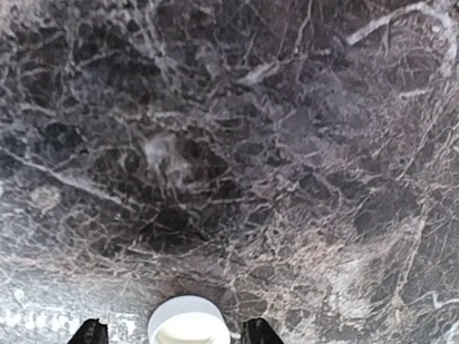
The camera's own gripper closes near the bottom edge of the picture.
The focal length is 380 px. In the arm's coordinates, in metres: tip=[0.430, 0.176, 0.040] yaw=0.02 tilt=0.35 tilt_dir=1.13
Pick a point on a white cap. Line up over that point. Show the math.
White cap: pixel (189, 336)
Spot straight below the gripper: (163, 293)
Error right in the picture ≈ 0.009 m
Error up in the picture ≈ -0.017 m
Picture right, in the arm's axes = (cos(yaw), sin(yaw)) = (cos(0.02), sin(0.02)) = (1.000, 0.020)
Picture up, in the arm's axes = (-sin(yaw), cos(yaw)) = (-0.020, 1.000)
Move = error right * picture right + error up * picture up = 0.009 * (1.000, 0.020) + (-0.017) * (-0.020, 1.000) = (0.009, -0.017) m
New position = tip + move = (0.430, 0.176) + (0.009, -0.017) = (0.439, 0.159) m
Distance to move = sqrt(0.009^2 + (-0.017)^2) = 0.019 m
Lined up to begin with (within 0.02 m)? 0.019 < 0.02, so yes
